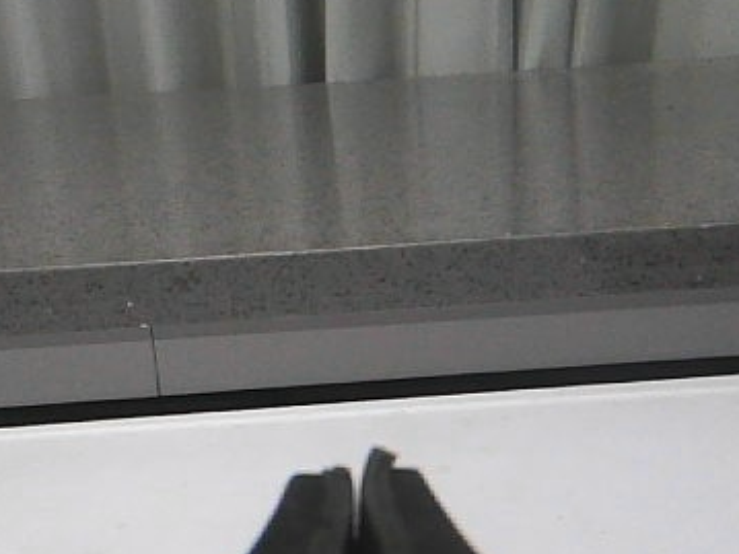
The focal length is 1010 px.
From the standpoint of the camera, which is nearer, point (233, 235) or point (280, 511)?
point (280, 511)

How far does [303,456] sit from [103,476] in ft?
0.35

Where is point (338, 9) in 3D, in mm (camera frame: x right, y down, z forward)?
(-34, -295, 1123)

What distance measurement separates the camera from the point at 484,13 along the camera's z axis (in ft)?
3.71

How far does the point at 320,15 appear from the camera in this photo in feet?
3.79

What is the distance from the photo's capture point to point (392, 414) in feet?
1.90

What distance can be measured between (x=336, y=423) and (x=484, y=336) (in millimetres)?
102

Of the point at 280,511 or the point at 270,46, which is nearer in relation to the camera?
the point at 280,511

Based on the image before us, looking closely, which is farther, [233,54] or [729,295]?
[233,54]

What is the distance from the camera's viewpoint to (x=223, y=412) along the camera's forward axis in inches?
23.32

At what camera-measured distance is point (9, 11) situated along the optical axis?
1111mm

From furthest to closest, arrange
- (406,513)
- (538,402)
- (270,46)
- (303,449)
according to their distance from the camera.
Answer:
(270,46)
(538,402)
(303,449)
(406,513)

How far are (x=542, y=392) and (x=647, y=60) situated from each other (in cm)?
74.5

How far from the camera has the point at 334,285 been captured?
1.857 ft

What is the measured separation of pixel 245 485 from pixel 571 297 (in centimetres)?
21.1

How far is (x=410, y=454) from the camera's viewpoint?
0.54 metres

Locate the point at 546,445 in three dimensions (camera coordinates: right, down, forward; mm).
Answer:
(94, 90, 536)

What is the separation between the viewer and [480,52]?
1.15 m

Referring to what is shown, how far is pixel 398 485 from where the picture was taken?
0.377 ft

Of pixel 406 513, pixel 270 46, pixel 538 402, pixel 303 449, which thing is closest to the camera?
pixel 406 513

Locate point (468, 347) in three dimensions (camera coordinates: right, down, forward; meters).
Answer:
(0.059, 0.042, 0.598)

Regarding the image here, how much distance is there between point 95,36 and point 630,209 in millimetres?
761

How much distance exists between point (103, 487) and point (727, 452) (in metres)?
0.32
